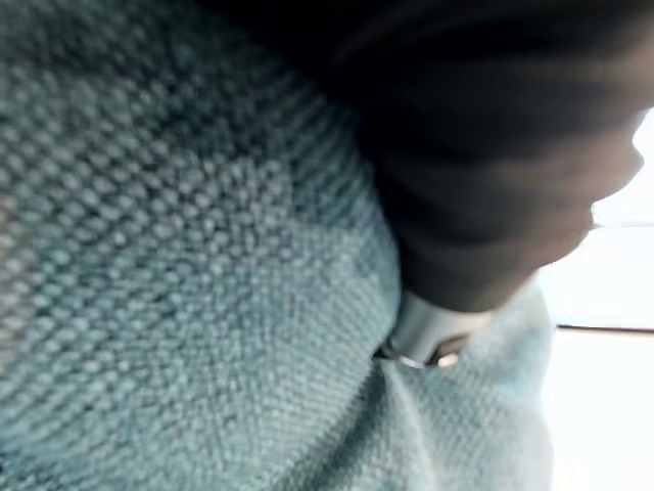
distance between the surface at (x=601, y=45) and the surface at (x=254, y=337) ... 74 millimetres
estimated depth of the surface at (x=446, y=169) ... 60 millimetres
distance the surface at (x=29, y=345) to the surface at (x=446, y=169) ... 74 millimetres
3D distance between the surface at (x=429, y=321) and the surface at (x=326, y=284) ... 35 millimetres
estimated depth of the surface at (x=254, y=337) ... 65 millimetres
